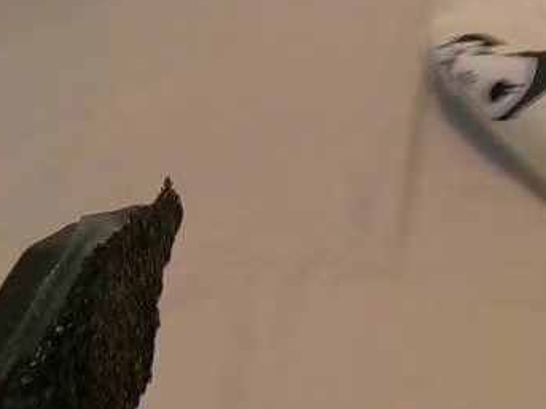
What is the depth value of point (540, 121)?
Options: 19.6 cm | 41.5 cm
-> 41.5 cm
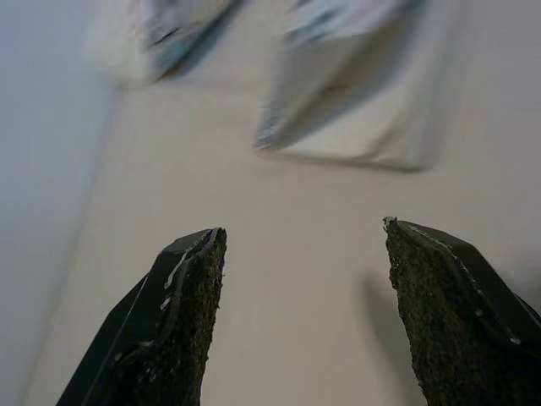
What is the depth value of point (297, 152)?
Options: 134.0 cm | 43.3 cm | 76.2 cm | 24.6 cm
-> 24.6 cm
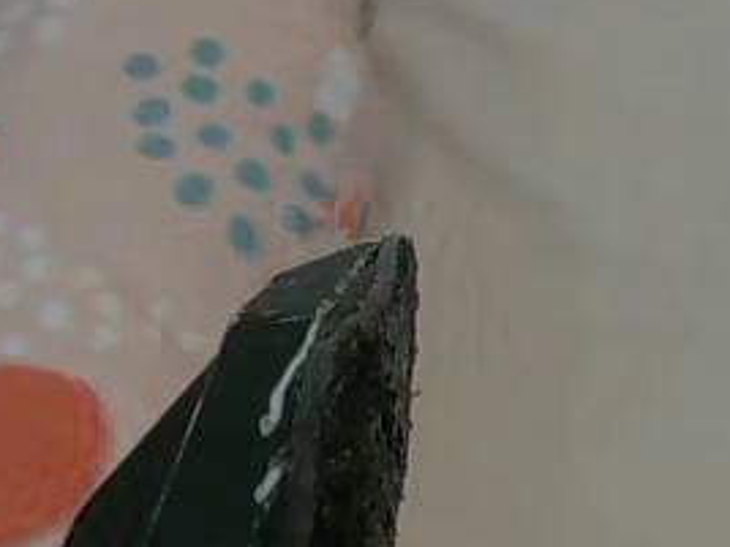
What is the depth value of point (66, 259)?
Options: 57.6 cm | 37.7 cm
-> 37.7 cm
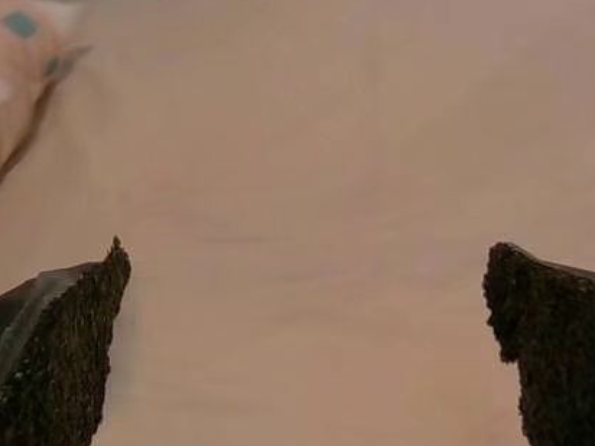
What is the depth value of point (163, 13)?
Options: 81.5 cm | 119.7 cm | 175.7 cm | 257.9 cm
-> 81.5 cm
